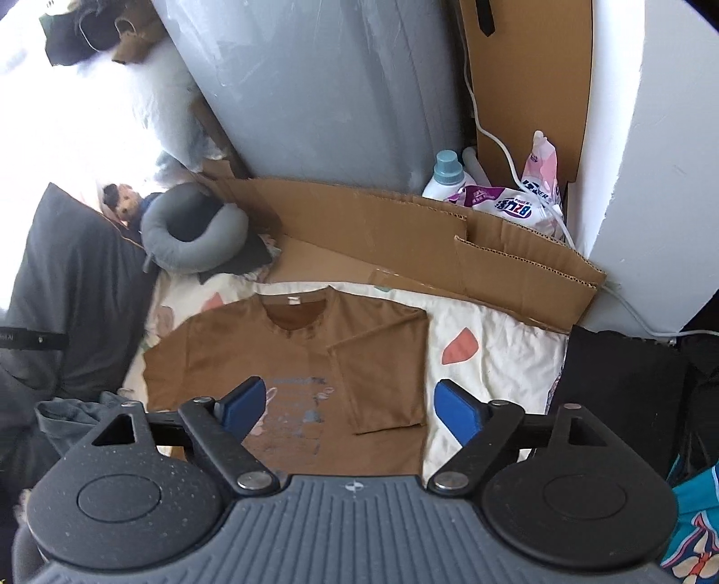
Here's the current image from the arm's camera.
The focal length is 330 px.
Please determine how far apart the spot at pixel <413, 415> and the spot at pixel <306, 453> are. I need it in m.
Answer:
0.207 m
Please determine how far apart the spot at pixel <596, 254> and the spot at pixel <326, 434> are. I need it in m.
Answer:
0.539 m
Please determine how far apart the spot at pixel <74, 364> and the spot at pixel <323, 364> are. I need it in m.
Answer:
0.698 m
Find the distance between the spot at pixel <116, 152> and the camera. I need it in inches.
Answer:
26.4 in
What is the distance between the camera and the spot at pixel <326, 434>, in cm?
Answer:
58.0 cm
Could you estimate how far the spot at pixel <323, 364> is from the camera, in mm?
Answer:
654 mm
